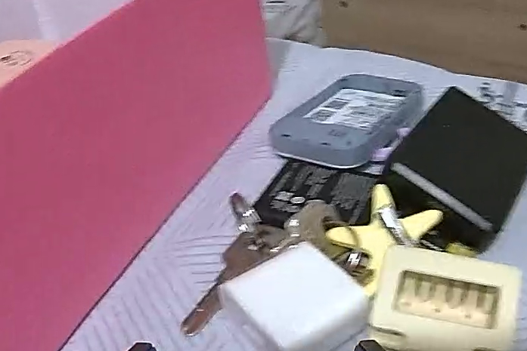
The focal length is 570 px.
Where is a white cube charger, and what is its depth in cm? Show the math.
Position in the image: (296, 306)
Endpoints: (257, 331), (347, 273)
Span in pixels = sqrt((347 - 257)**2 + (331 - 273)**2) = 107 px
Physical span ~ 3.8 cm
Distance = focal length * physical span / span in pixels = 570 * 3.8 / 107 = 20.2 cm
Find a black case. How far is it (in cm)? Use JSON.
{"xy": [466, 167], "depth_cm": 24.1}
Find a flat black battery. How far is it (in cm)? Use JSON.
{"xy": [315, 186], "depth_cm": 27.4}
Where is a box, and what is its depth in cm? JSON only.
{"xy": [43, 220], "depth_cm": 19.8}
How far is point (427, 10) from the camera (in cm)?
93.9
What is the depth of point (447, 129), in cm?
25.7
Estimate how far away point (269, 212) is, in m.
0.27
